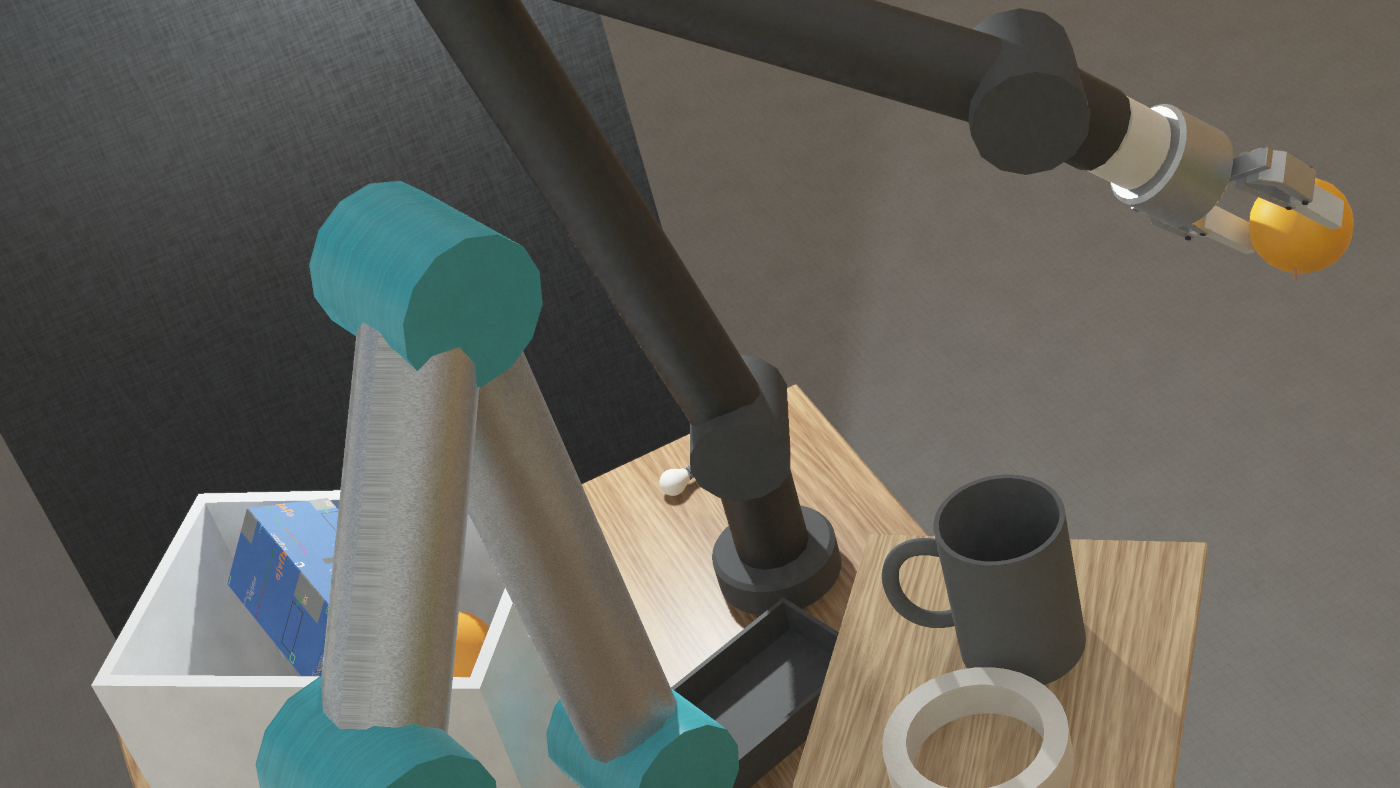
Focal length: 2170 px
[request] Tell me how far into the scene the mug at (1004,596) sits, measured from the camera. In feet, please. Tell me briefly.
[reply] Close to 3.9 feet.
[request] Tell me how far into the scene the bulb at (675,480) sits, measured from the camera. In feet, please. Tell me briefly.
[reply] Close to 6.2 feet.
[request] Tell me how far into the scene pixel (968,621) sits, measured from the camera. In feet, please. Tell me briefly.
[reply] Close to 4.0 feet.
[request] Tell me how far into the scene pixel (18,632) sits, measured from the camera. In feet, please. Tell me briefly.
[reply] Close to 10.6 feet.
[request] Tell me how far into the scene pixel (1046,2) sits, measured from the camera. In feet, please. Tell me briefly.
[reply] Close to 13.0 feet.
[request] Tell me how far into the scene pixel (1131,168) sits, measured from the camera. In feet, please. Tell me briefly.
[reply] Close to 4.9 feet.
